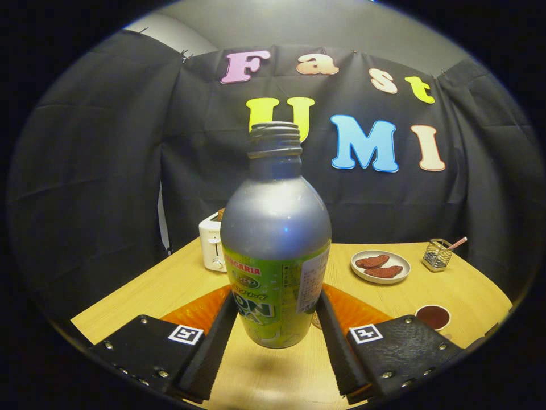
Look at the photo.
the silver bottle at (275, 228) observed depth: 8.0 centimeters.
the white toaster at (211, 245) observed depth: 44.4 centimeters.
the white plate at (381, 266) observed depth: 46.1 centimeters.
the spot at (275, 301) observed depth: 9.0 centimeters.
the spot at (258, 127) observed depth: 8.6 centimeters.
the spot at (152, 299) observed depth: 31.5 centimeters.
